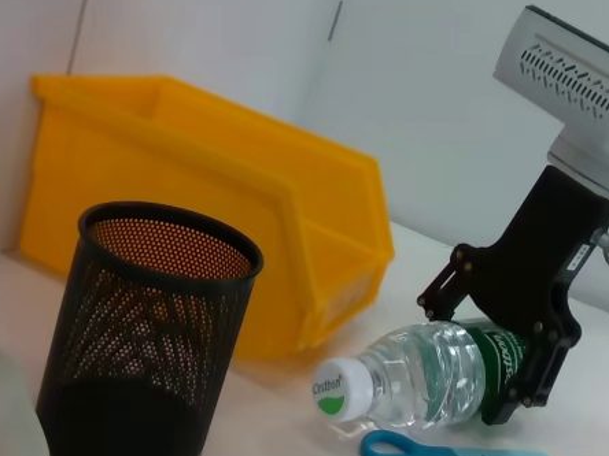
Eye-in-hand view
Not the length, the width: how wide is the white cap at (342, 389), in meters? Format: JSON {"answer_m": 0.032}
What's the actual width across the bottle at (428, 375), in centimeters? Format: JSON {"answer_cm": 5.7}
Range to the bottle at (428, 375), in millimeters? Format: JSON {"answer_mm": 468}
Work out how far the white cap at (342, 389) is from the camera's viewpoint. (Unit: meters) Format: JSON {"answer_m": 0.435}
